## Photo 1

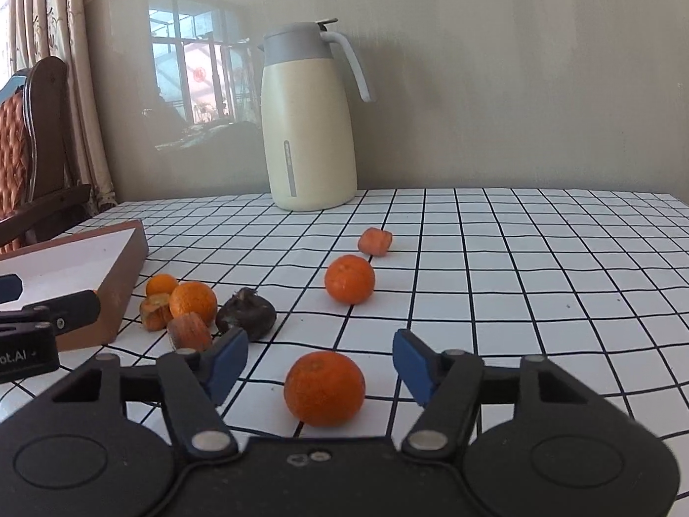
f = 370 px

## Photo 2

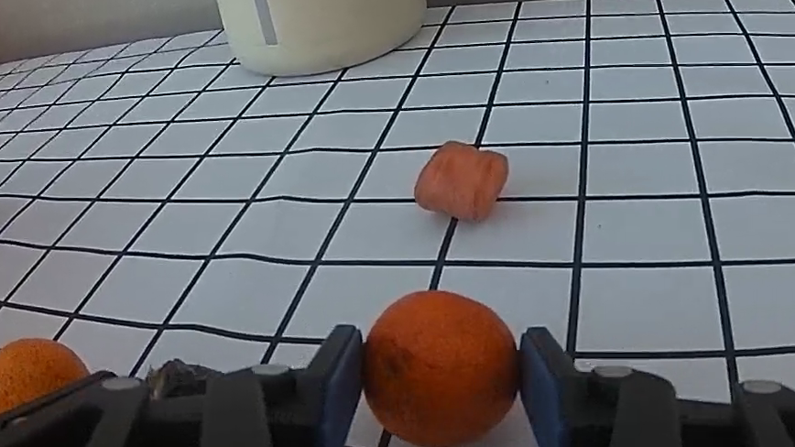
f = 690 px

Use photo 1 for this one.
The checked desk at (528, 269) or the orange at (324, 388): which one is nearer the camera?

The orange.

